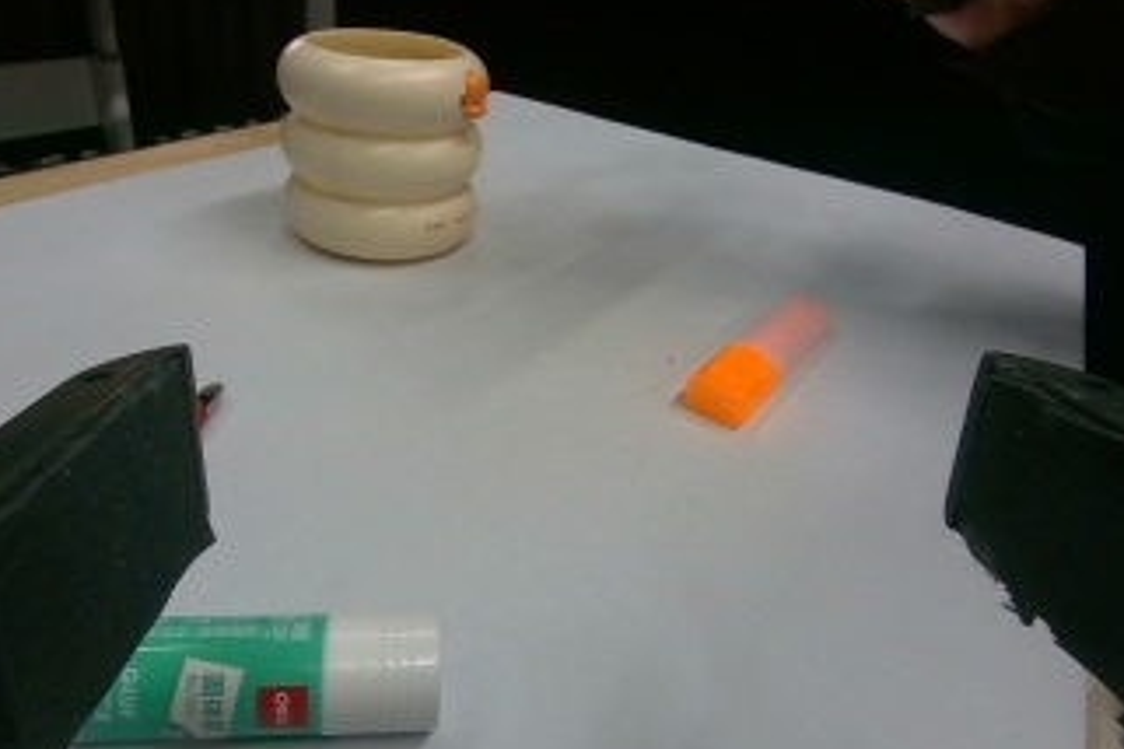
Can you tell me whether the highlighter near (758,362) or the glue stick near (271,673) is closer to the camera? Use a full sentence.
Depth-wise, of the highlighter near (758,362) and the glue stick near (271,673), the nearer is the glue stick.
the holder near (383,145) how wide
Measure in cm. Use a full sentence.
The breadth of the holder near (383,145) is about 9.9 cm.
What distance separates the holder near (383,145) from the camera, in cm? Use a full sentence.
Looking through the camera, the holder near (383,145) is about 35.8 cm away.
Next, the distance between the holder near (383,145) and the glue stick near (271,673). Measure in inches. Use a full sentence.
Going straight from the holder near (383,145) to the glue stick near (271,673) covers 10.1 in.
